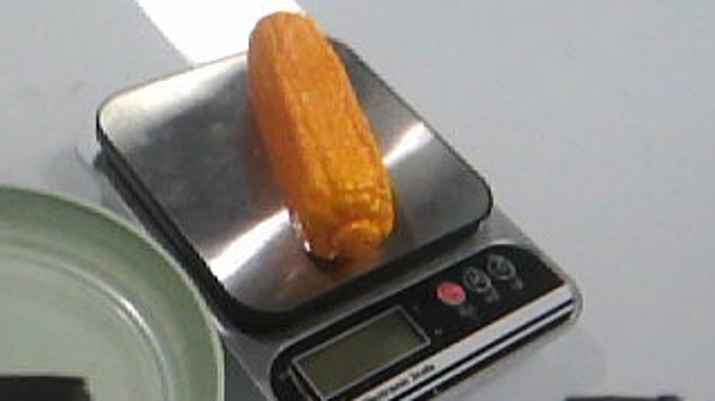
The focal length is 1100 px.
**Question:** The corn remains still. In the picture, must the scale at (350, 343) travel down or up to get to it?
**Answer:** up

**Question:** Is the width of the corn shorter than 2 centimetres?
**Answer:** No.

